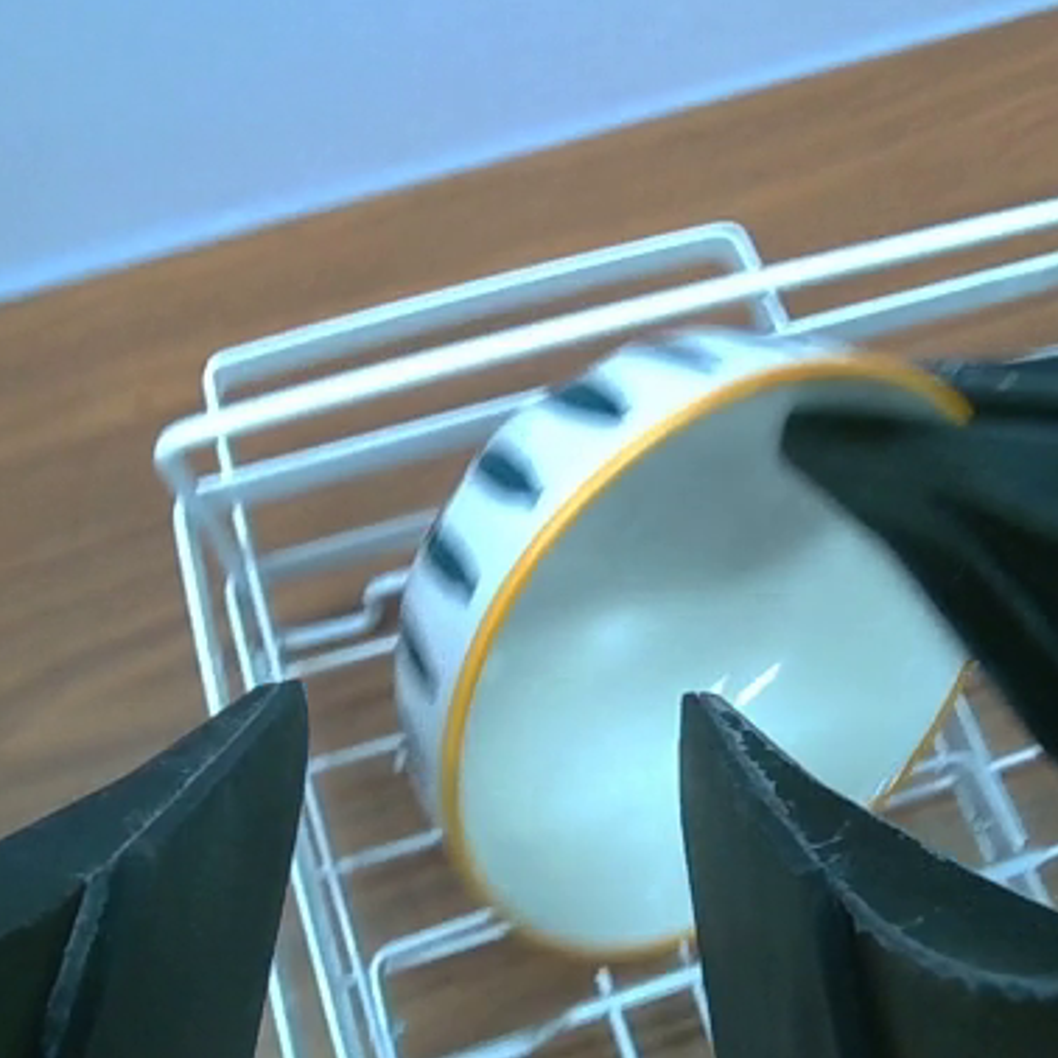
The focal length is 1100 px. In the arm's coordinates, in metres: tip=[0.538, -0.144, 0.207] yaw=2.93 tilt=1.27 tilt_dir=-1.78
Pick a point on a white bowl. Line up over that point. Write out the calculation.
White bowl: pixel (628, 555)
Going straight down, the gripper lands at: (498, 774)
Gap right in the image ≈ 0.023 m
Gap up in the image ≈ 0.041 m
Image right, in the arm's axes = (cos(yaw), sin(yaw)) = (cos(2.93), sin(2.93)) = (-0.978, 0.210)
Image up, in the arm's axes = (-sin(yaw), cos(yaw)) = (-0.210, -0.978)
Move = gap right · image right + gap up · image up = 0.023 · (-0.978, 0.210) + 0.041 · (-0.210, -0.978) = (-0.031, -0.035) m
New position = tip + move = (0.538, -0.144) + (-0.031, -0.035) = (0.507, -0.179) m
Distance to move = √((-0.031)² + (-0.035)²) = 0.047 m
Already lined up (within 0.02 m)? 0.047 ≥ 0.02, so no
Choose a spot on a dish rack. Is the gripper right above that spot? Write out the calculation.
Dish rack: pixel (410, 1009)
Going straight down, the gripper lands at: (498, 774)
Gap right in the image ≈ -0.030 m
Gap up in the image ≈ -0.033 m
Image right, in the arm's axes = (cos(yaw), sin(yaw)) = (cos(2.93), sin(2.93)) = (-0.978, 0.210)
Image up, in the arm's axes = (-sin(yaw), cos(yaw)) = (-0.210, -0.978)
Move = gap right · image right + gap up · image up = -0.030 · (-0.978, 0.210) + (-0.033) · (-0.210, -0.978) = (0.036, 0.026) m
New position = tip + move = (0.538, -0.144) + (0.036, 0.026) = (0.574, -0.118) m
Distance to move = √(0.036² + 0.026²) = 0.044 m
Lined up (within 0.02 m)? 0.044 ≥ 0.02, so no
